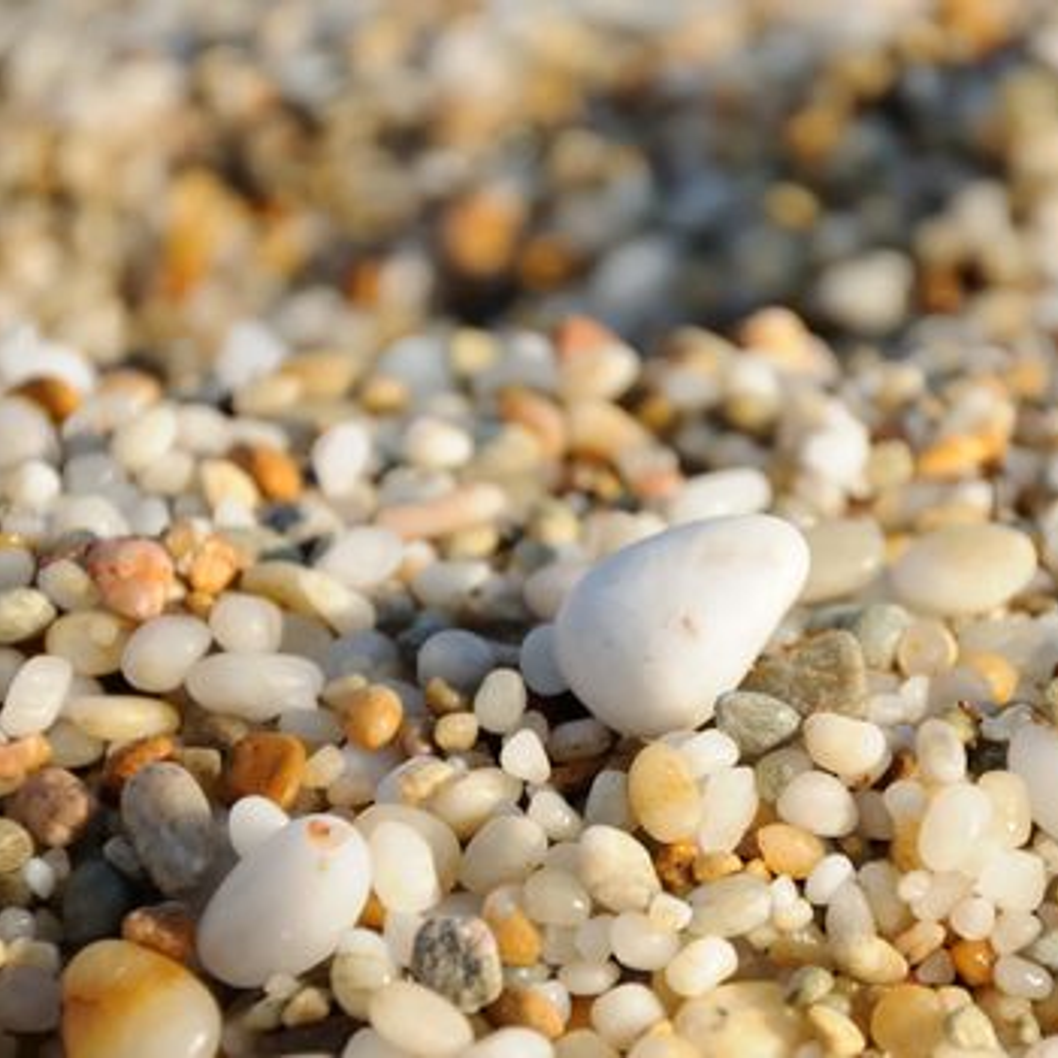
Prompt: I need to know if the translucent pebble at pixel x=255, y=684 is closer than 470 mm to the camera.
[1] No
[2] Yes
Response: [2]

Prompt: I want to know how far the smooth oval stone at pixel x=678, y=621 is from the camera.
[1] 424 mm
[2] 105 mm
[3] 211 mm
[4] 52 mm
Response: [3]

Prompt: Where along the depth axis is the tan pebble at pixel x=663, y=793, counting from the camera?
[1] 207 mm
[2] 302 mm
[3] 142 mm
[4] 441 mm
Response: [1]

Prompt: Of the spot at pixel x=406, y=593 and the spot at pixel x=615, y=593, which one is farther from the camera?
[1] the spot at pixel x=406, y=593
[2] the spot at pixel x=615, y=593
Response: [1]

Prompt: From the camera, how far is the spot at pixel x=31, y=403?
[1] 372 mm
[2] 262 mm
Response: [2]

